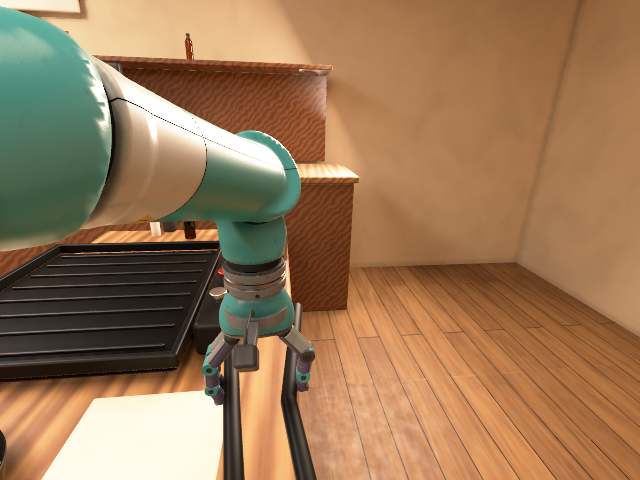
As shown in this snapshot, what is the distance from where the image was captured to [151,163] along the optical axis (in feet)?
0.417

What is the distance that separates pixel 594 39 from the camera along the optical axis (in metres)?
2.329

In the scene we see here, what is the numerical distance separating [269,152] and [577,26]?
332.8cm

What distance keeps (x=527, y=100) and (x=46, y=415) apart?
3305mm

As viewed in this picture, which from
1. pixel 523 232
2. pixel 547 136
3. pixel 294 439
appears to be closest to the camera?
pixel 294 439

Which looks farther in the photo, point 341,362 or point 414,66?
point 414,66

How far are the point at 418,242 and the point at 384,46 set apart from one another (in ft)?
5.249

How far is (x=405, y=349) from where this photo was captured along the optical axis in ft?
6.292

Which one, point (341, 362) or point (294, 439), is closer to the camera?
point (294, 439)

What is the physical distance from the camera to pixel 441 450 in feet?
4.375

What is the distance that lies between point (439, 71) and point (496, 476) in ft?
8.235

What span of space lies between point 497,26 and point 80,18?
2.873 m

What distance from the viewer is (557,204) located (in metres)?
2.670

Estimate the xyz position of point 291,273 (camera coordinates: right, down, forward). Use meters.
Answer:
(-0.187, 0.220, 2.142)

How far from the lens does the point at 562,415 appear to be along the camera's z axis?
150.6cm

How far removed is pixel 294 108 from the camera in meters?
2.379

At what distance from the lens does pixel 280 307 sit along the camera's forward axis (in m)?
0.317

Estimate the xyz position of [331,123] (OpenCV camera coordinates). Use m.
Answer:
(0.088, -0.895, 2.508)

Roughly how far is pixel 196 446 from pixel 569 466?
1.500 metres

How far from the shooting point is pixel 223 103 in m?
2.312

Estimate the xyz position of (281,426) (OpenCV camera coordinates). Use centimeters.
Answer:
(-6.9, 33.5, 58.7)

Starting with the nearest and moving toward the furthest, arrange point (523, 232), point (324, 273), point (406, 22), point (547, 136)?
point (324, 273)
point (406, 22)
point (547, 136)
point (523, 232)

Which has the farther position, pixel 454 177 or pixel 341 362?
pixel 454 177
